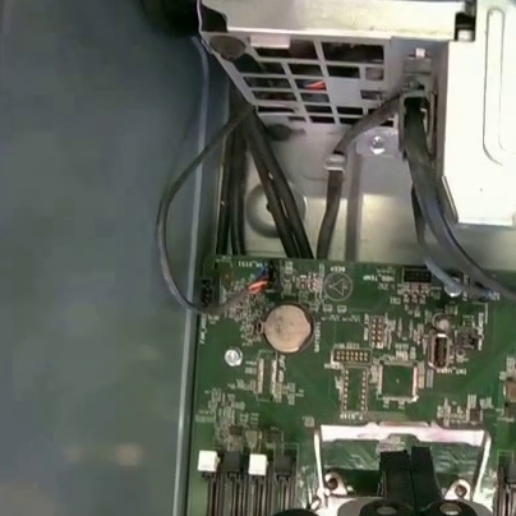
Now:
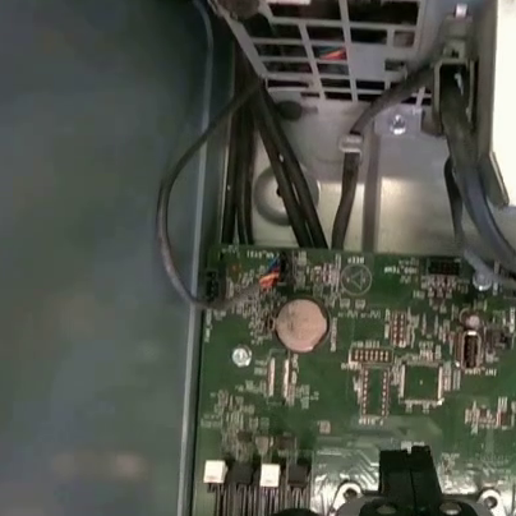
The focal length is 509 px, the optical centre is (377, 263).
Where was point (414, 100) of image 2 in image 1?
[391, 123]
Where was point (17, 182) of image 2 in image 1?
[39, 204]
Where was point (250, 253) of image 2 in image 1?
[242, 263]
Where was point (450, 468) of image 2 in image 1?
hidden
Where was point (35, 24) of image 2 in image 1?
[55, 73]
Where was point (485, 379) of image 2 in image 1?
[456, 378]
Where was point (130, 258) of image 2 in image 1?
[133, 268]
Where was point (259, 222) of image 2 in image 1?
[251, 235]
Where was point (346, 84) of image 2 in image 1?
[328, 110]
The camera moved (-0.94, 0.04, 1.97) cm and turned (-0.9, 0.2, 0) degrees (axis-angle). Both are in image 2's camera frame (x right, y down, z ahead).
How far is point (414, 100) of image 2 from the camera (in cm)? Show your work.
In image 1: (391, 123)
Lens distortion: small
Without the rotation = (391, 123) rotated by (0.9, -0.2, 0) degrees = (389, 114)
Shift in x = 389 - 414 = -25 px
Pixels from centre = 389 - 377 = 12 px
Depth = (focal length * move right - pixels from centre * move ahead) / shift = (509 * (-0.94) - 12 * 1.97) / (-25) = (-478.46 - 23.64) / (-25) = -502.1 / (-25) = 20.1 cm
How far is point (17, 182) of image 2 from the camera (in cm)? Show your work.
In image 1: (39, 204)
Lens distortion: too large to triangulate
Depth by eye ~ 10.0 cm
